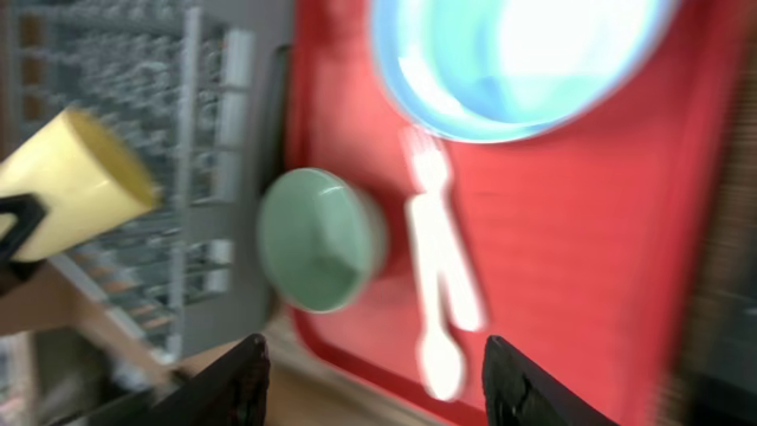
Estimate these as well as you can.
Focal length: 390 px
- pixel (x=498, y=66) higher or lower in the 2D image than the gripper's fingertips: Higher
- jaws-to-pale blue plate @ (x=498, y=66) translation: Right 8.1 cm; up 5.4 cm; forward 20.0 cm
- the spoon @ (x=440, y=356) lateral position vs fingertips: Right 5.0 cm
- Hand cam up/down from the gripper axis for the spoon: Down
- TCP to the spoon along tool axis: 15.1 cm
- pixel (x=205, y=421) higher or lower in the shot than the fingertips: Lower
